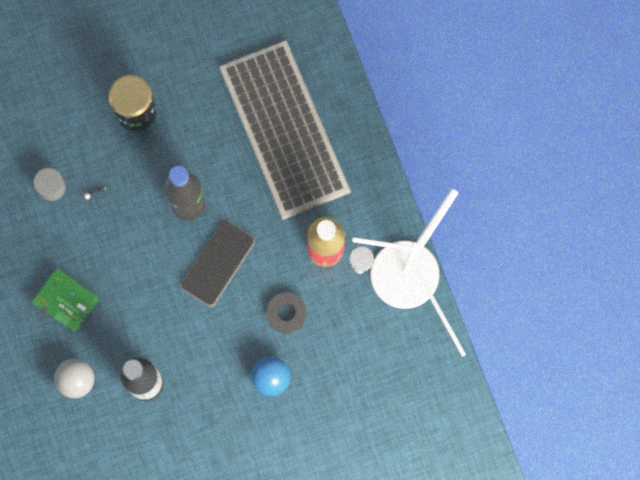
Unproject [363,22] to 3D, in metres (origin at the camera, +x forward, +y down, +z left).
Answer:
(3.973, -0.521, -0.104)

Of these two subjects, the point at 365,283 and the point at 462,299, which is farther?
the point at 462,299

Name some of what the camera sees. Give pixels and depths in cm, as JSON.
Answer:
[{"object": "bottle", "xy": [184, 194], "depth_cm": 276.7}]

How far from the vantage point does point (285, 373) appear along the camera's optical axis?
9.266 ft

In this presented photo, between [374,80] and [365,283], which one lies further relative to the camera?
[374,80]

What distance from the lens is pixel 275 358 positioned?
9.303 ft

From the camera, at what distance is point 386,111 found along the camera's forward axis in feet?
12.900

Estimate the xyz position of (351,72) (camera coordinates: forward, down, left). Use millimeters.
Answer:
(2983, -301, -57)

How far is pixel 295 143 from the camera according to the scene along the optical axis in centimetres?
294.0

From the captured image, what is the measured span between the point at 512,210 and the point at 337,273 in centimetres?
107.0

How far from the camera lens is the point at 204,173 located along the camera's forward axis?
9.665ft

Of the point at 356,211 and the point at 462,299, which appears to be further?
the point at 462,299

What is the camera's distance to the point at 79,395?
2.826 meters

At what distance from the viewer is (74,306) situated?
9.422 ft

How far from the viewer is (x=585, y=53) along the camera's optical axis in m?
3.963

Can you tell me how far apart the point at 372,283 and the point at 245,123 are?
0.365 m

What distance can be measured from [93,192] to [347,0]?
4.110 ft

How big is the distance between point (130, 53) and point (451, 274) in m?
1.164
